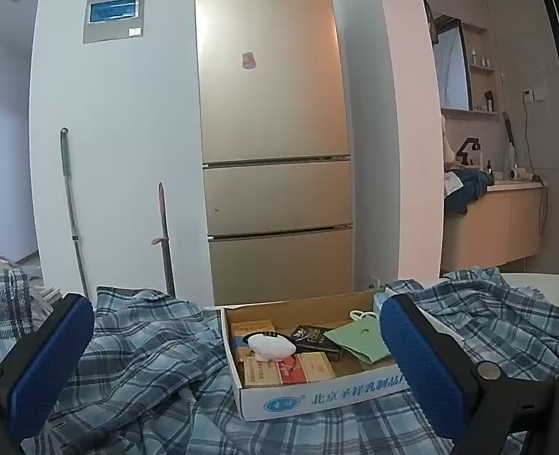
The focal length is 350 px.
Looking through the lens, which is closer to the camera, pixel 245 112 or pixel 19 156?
pixel 245 112

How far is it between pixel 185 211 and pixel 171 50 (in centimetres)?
81.5

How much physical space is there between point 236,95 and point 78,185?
3.236 ft

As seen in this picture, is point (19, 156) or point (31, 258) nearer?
point (19, 156)

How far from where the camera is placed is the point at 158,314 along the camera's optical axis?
0.473m

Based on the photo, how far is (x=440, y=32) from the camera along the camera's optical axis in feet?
5.930

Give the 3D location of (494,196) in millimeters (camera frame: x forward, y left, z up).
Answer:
(1457, -1062, 126)

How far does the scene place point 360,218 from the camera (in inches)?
70.23

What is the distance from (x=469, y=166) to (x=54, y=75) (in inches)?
95.14

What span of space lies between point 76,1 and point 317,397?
203.3 cm

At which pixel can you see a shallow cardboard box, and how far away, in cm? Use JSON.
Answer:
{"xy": [312, 396], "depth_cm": 28.3}

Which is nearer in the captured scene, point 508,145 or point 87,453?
point 87,453

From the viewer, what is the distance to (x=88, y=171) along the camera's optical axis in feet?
4.971

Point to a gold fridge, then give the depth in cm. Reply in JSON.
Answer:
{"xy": [272, 131], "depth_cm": 115.4}

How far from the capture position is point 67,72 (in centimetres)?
139.6

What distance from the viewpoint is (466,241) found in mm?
1477

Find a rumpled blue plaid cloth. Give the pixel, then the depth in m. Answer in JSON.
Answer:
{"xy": [149, 379], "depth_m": 0.306}

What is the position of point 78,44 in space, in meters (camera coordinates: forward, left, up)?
(1.378, 1.026, 0.940)

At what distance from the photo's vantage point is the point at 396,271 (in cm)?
146.0

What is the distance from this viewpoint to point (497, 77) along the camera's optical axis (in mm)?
1866
